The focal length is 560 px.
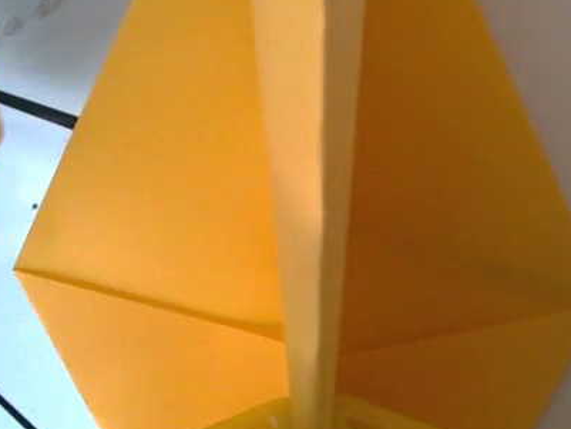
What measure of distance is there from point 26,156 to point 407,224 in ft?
0.413

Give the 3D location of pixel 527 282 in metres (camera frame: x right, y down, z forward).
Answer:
(0.035, 0.010, 0.080)

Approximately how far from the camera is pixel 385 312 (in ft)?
0.280

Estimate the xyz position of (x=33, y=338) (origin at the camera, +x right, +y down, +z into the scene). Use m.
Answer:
(-0.077, 0.038, 0.174)

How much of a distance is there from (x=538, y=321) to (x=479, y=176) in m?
0.022

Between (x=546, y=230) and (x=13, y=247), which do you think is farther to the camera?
(x=13, y=247)

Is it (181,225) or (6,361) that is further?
(6,361)

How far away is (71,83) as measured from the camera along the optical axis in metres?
0.148

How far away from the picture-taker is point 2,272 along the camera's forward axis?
0.182 meters

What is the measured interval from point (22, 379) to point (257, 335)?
4.71 inches

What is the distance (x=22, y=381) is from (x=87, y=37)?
0.111 metres

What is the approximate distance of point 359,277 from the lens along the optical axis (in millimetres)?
86

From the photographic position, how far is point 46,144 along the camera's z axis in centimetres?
15.8

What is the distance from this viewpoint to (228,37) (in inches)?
3.76

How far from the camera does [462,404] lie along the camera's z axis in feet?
0.278

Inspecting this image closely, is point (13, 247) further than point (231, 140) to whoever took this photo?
Yes

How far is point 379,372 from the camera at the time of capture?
87 mm
